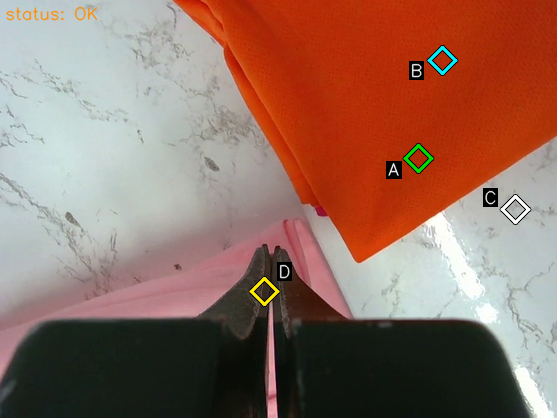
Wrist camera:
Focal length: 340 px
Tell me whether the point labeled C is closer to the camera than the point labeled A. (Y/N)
N
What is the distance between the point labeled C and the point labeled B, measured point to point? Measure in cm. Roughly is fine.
~10 centimeters
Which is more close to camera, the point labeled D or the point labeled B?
The point labeled D
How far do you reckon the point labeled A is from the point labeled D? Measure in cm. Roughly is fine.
~9 centimeters
